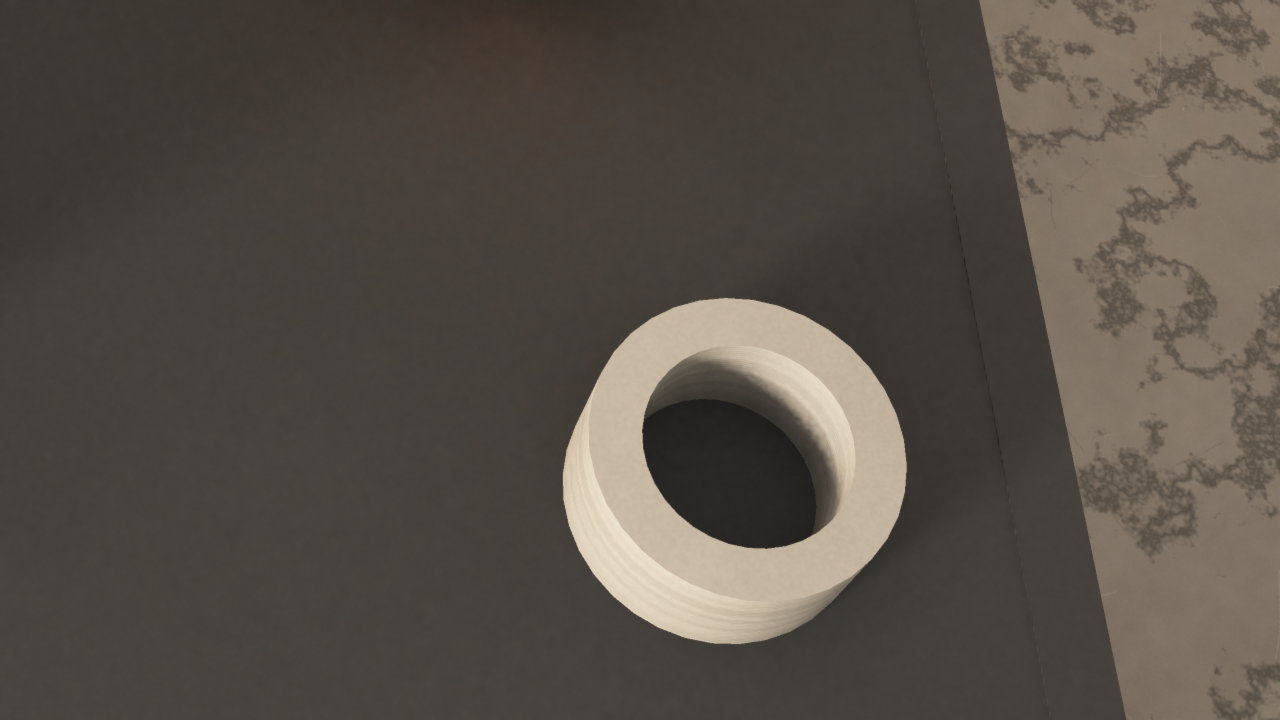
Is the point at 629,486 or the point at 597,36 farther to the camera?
the point at 597,36

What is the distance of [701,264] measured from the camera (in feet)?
1.06

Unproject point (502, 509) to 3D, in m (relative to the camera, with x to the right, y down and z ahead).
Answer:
(-0.020, 0.022, 0.298)

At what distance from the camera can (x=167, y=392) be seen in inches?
11.57

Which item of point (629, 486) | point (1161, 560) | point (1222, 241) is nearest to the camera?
point (629, 486)

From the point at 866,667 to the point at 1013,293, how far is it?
0.239 ft

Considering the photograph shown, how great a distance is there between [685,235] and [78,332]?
0.10 meters

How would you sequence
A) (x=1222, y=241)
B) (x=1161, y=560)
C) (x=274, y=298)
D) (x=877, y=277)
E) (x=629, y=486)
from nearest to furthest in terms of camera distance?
(x=629, y=486) → (x=274, y=298) → (x=877, y=277) → (x=1161, y=560) → (x=1222, y=241)

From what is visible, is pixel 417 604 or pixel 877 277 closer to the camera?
pixel 417 604

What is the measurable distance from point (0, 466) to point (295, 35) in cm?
8.7

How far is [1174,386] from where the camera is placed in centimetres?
83.8

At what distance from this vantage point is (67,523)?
0.925ft

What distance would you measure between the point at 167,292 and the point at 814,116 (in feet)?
0.37

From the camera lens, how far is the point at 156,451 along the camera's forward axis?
289 mm

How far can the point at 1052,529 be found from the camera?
12.47 inches

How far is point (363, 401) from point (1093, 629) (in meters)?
0.12

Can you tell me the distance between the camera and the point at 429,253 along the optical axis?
0.31 metres

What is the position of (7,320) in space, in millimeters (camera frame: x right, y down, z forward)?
(-92, -6, 293)

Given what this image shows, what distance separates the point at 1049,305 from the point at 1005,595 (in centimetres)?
54.7

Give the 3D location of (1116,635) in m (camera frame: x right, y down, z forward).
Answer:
(0.185, 0.107, 0.781)

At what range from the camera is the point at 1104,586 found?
0.79 m

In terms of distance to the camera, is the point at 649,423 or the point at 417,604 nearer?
the point at 417,604

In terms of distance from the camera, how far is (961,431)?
12.66 inches
